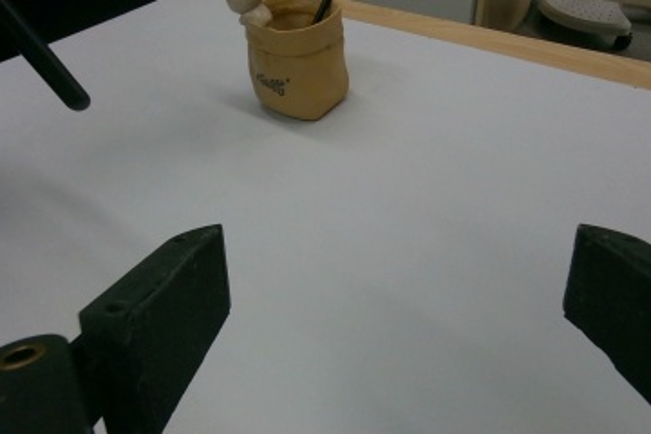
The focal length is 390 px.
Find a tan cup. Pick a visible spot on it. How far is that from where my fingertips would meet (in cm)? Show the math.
Where the fingertips would meet: at (392, 239), depth ≈ 11.2 cm
Tan cup: at (299, 75), depth ≈ 30.2 cm
Ahead = object depth − fingertip depth = 30.2 − 11.2 = 19.0 cm
Right of the fingertips ≈ -5.6 cm
Down from the fingertips ≈ -11.5 cm
Straight-line distance = √(ahead² + right² + down²) = √(19.0² + (-5.6)² + (-11.5)²) = 22.9 cm
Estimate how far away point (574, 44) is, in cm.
163.3
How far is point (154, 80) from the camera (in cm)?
40.1
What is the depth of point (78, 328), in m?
0.217
